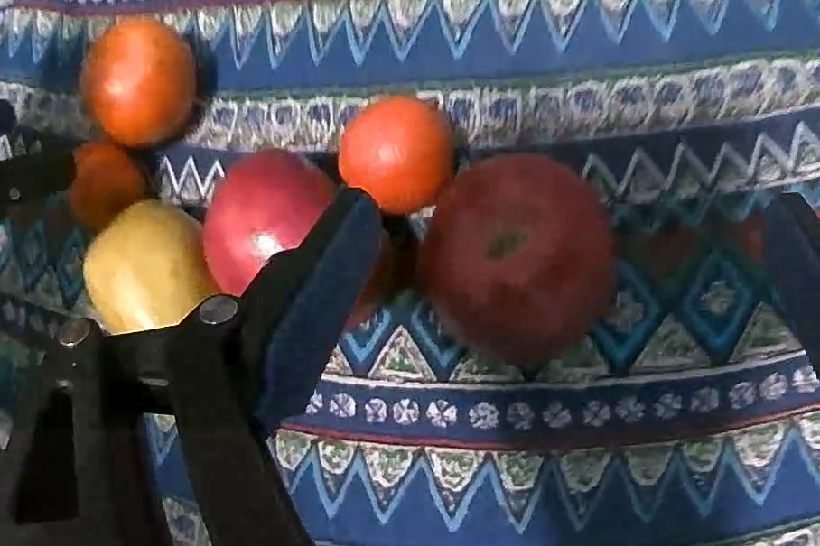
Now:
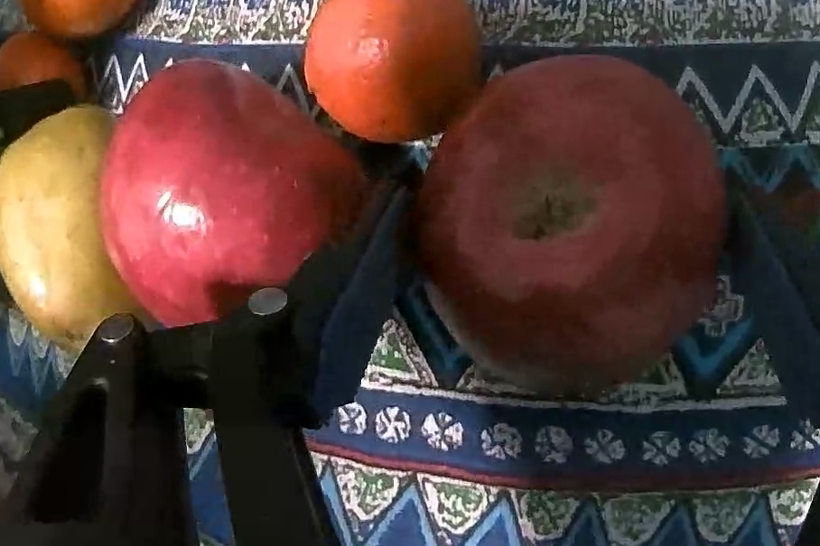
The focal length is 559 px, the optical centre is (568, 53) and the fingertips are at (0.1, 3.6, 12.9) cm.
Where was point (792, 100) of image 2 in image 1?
[665, 169]
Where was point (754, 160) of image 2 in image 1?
[641, 212]
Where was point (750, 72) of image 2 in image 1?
[634, 153]
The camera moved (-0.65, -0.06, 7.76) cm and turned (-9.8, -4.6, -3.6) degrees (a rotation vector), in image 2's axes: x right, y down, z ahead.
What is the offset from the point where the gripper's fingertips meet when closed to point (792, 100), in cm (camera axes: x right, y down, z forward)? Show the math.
In image 1: (665, 169)
Lens distortion: too large to triangulate
Depth by eye ≈ 14.4 cm
Right of the camera ≈ 6.1 cm
Down from the camera ≈ 1.3 cm
Offset = (right, down, depth) - fingertips = (6.1, 1.3, 14.4) - (0.1, 3.6, 12.9) = (6.0, -2.3, 1.5) cm
Between the fingers? no
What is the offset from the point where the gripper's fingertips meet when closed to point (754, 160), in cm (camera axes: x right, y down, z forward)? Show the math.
In image 1: (641, 212)
Lens distortion: too large to triangulate
Depth by eye ≈ 14.2 cm
Right of the camera ≈ 5.0 cm
Down from the camera ≈ 2.9 cm
Offset = (right, down, depth) - fingertips = (5.0, 2.9, 14.2) - (0.1, 3.6, 12.9) = (4.9, -0.7, 1.3) cm
Between the fingers? maybe
